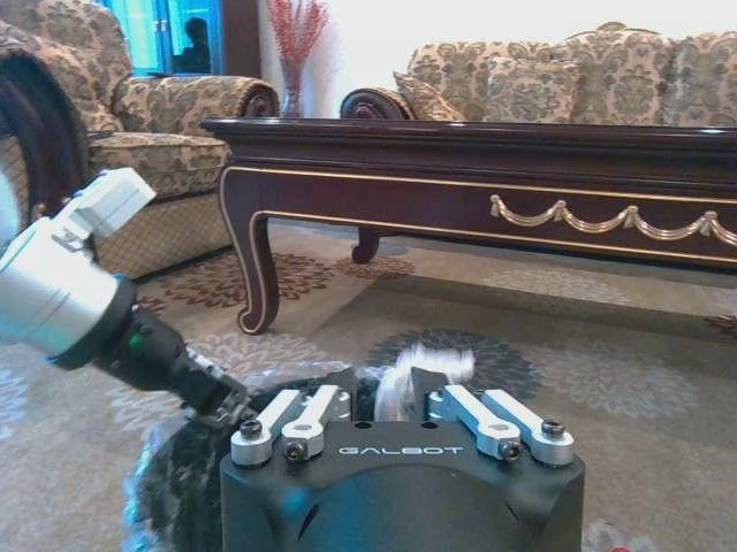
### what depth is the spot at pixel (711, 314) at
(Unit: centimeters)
133.9

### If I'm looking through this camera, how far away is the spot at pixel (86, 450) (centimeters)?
72.3

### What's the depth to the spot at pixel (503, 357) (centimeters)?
105.6

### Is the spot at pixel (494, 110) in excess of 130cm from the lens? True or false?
True

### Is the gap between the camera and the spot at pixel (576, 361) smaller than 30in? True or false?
False

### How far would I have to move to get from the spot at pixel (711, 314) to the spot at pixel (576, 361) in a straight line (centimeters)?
62.6

